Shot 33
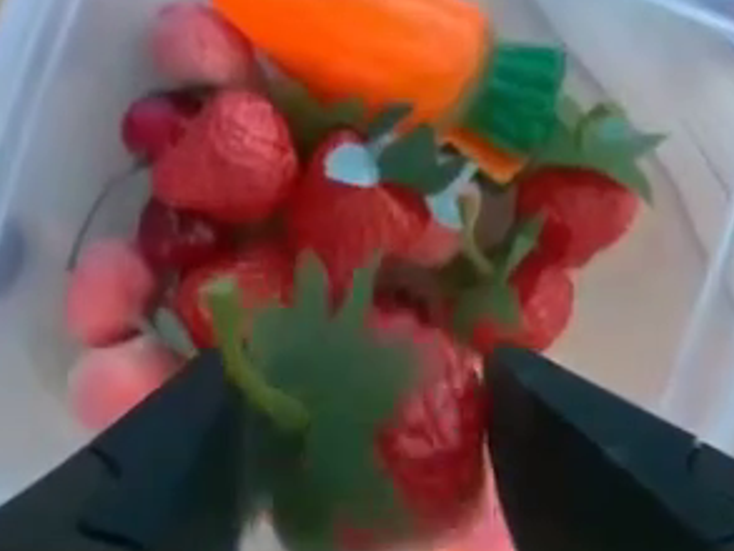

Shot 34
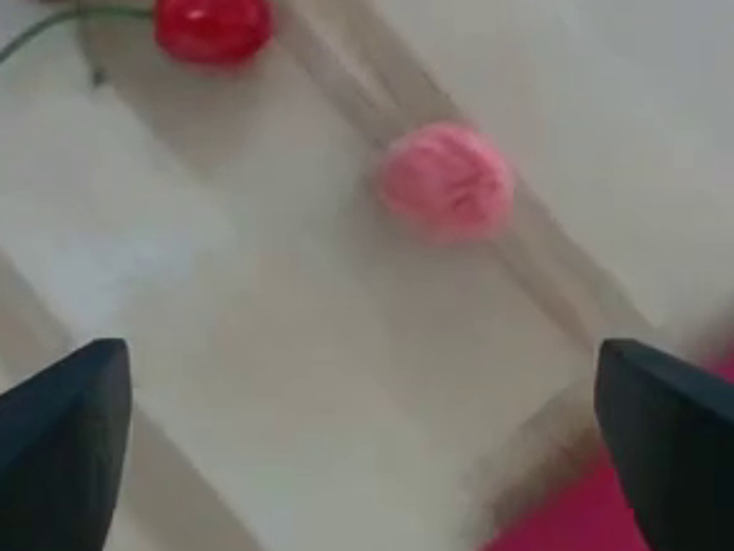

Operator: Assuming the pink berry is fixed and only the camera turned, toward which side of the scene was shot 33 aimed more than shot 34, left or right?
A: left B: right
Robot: B
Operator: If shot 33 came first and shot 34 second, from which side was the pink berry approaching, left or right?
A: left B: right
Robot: A
